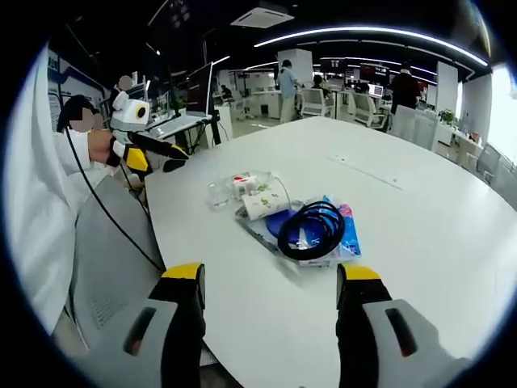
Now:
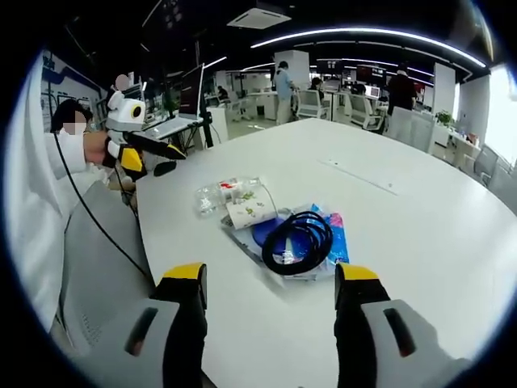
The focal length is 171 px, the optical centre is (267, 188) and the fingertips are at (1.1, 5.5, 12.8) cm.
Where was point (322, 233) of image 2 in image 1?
[335, 222]
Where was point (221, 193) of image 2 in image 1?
[235, 186]
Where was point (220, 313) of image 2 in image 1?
[235, 301]
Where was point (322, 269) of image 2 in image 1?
[336, 255]
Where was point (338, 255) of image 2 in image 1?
[350, 242]
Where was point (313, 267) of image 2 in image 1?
[327, 252]
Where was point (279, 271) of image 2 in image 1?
[294, 257]
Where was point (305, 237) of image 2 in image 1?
[319, 226]
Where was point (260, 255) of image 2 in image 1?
[276, 244]
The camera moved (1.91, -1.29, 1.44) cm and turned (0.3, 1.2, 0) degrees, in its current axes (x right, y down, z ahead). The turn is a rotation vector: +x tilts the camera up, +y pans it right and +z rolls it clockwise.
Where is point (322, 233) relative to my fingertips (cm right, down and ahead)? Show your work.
Match in image 1: (335, 222)
Lens distortion: too large to triangulate
Estimated depth ~ 23.9 cm
Right of the camera ~ 8.3 cm
Down from the camera ~ 6.8 cm
Offset = (right, down, depth) - fingertips = (8.3, 6.8, 23.9) - (1.1, 5.5, 12.8) = (7.2, 1.3, 11.1) cm
Would closing now pinch that exact spot? no
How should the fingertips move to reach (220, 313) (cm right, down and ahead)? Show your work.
Match in image 1: (235, 301)
Lens distortion: too large to triangulate
Estimated depth ~ 19.3 cm
Right of the camera ~ -6.9 cm
Down from the camera ~ 18.2 cm
Offset = (right, down, depth) - fingertips = (-6.9, 18.2, 19.3) - (1.1, 5.5, 12.8) = (-8.0, 12.7, 6.5) cm
Would closing now pinch that exact spot? no
